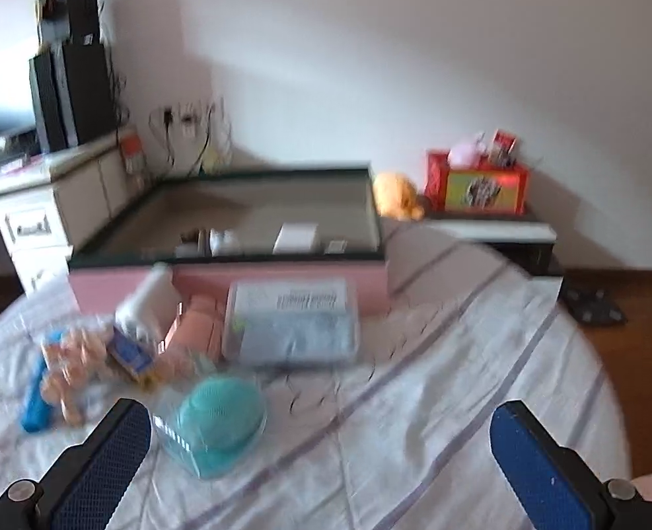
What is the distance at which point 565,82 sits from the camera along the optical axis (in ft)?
4.09

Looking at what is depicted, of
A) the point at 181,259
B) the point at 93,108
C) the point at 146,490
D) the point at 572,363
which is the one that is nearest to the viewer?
the point at 146,490

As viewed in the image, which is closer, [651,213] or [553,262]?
[553,262]

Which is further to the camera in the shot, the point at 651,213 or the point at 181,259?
the point at 651,213

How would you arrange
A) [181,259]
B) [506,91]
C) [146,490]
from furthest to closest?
1. [506,91]
2. [181,259]
3. [146,490]

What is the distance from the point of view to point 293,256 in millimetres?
301

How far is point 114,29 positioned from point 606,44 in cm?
189.8

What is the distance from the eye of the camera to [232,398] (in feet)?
0.72

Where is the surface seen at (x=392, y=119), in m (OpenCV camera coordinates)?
(0.235, -0.518, 1.372)

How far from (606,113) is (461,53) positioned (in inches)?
26.21

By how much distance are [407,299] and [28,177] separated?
114.3 cm

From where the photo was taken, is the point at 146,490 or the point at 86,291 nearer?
the point at 146,490

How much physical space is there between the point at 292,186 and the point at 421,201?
940mm

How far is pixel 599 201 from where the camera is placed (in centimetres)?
144.6

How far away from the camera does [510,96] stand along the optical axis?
129.8 cm

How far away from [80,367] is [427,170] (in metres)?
1.38

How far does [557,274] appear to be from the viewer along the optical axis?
1199 mm

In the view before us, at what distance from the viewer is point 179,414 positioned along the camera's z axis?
21.1cm

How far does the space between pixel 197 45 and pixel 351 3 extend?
0.56 metres

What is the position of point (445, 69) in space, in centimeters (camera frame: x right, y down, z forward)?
(42.0, -69.3, 127.5)

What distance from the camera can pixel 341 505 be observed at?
0.18 meters

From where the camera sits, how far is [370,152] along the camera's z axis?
56.39 inches

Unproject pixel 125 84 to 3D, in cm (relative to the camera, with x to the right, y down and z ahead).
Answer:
(-75.7, -70.4, 131.7)
